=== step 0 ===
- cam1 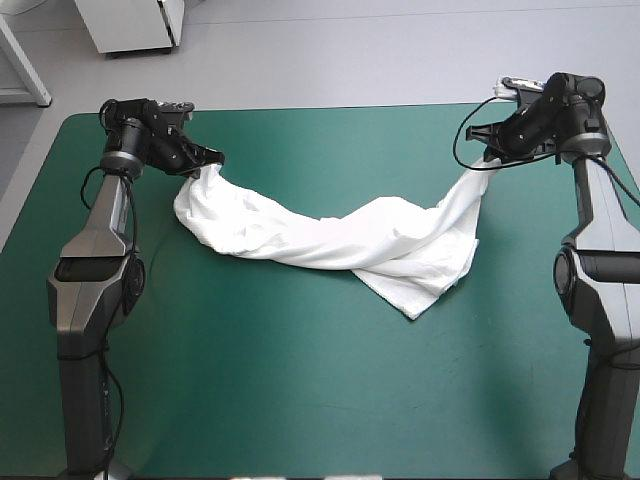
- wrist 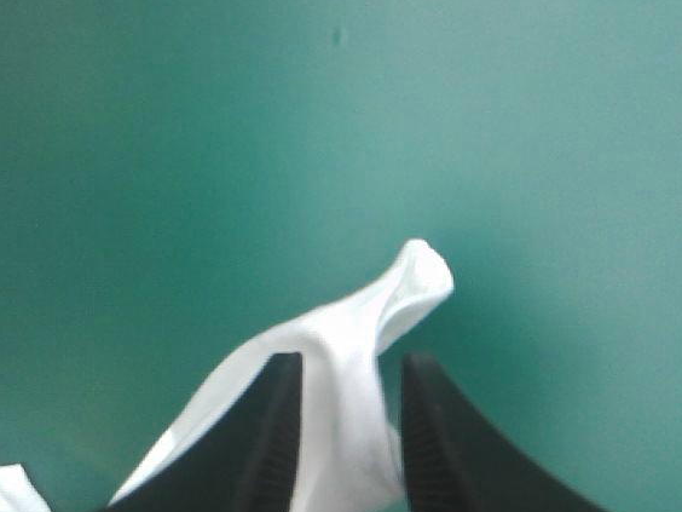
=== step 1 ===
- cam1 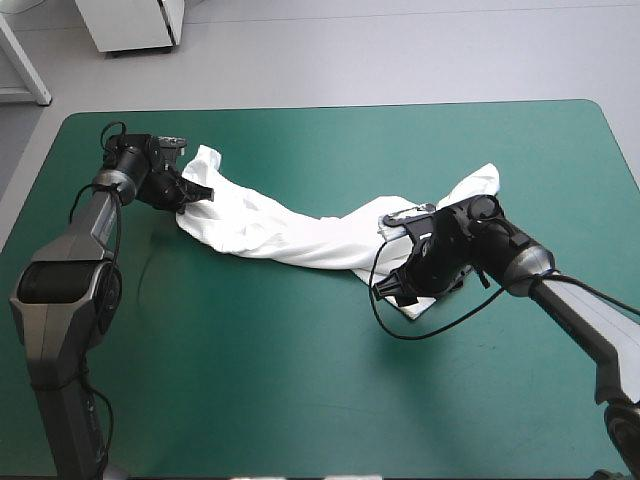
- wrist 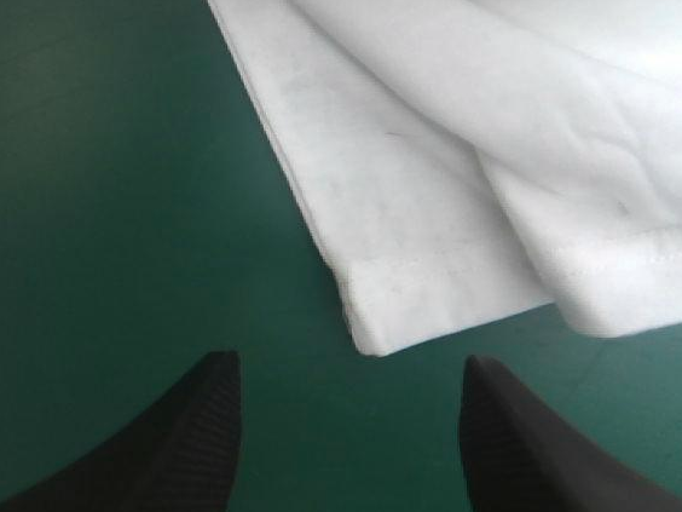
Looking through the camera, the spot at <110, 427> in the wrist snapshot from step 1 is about 19 cm away.
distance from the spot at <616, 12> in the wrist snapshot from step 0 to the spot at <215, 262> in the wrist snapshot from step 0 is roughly 16 cm
